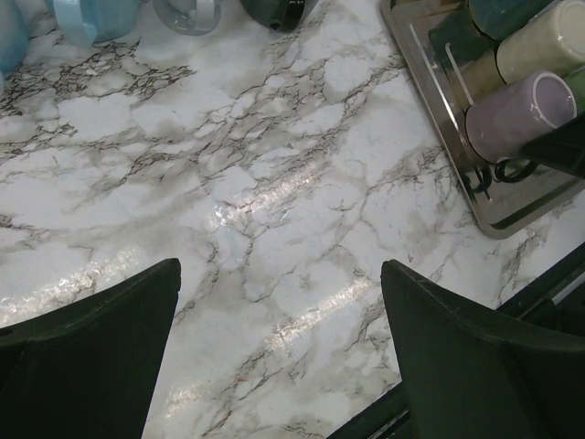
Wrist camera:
Q1. How far the fingers are from the mug @ <515, 114>?
a. 39 centimetres
b. 63 centimetres
A1. a

